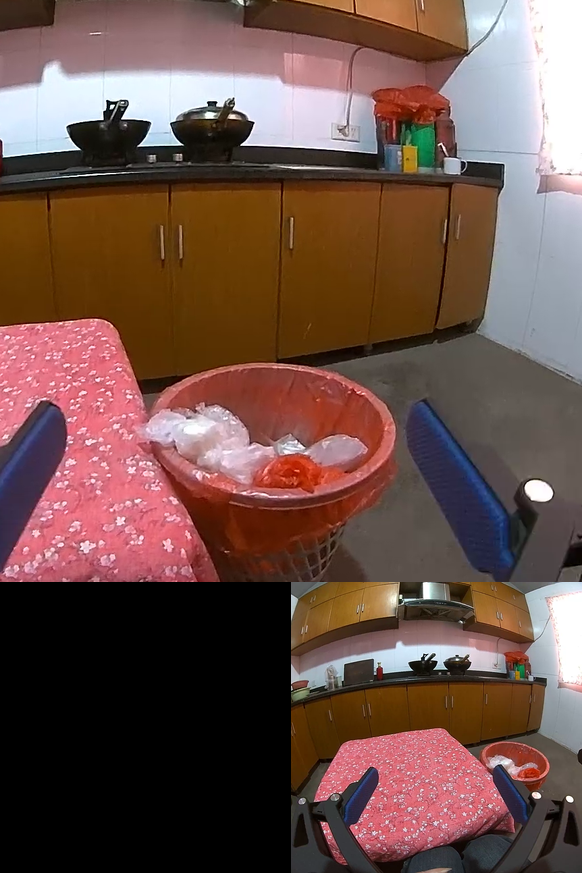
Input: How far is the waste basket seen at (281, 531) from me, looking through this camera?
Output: It's roughly 0.35m from the lens.
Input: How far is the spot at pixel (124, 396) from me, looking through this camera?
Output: It's roughly 0.47m from the lens.
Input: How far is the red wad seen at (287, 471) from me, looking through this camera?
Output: It's roughly 0.36m from the lens.
